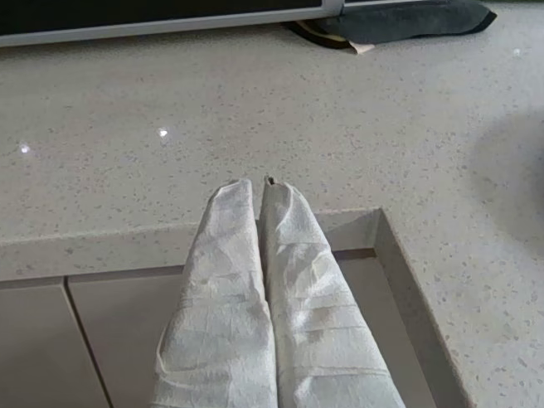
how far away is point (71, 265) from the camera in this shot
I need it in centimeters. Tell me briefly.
From the viewpoint of this photo, point (71, 265) is 30.6 cm away.
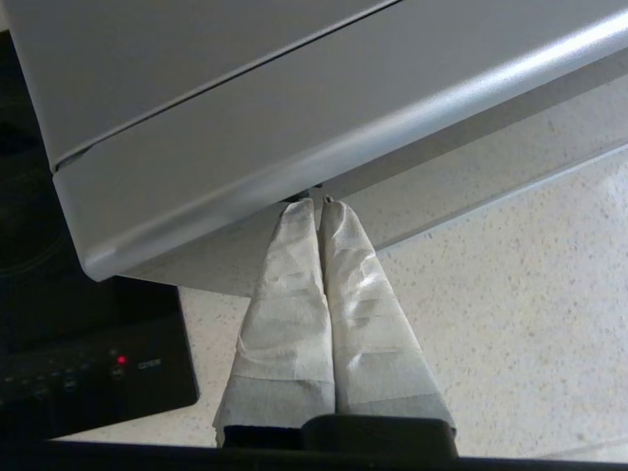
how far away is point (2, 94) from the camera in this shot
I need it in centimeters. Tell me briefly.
From the viewpoint of this photo, point (2, 94) is 43.7 cm away.
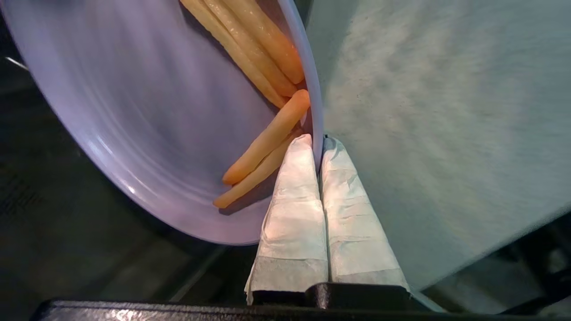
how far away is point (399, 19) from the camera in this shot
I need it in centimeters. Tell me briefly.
From the viewpoint of this photo, point (399, 19) is 19.7 cm away.
